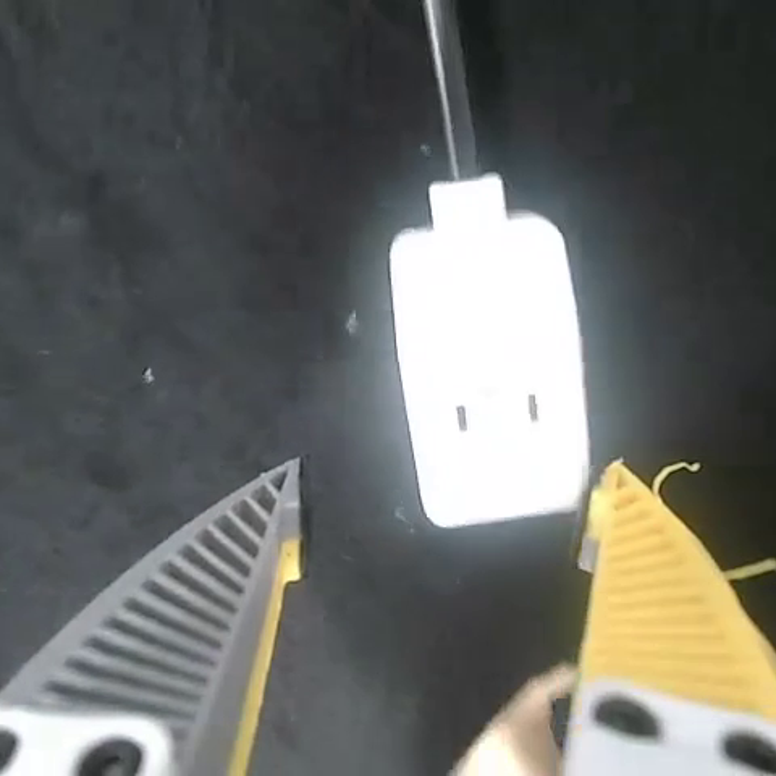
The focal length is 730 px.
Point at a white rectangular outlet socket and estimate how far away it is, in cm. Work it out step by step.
Location: (482, 286)
Edge pixels: (465, 181), (513, 516)
Size in pixels = sqrt((513 - 465)^2 + (516 - 181)^2) = 338 px
Actual size ≈ 5.9 cm
Distance = focal length * actual size / size in pixels = 730 * 5.9 / 338 = 12.7 cm
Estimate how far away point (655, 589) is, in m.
0.096
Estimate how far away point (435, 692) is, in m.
0.170
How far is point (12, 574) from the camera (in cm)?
16.0
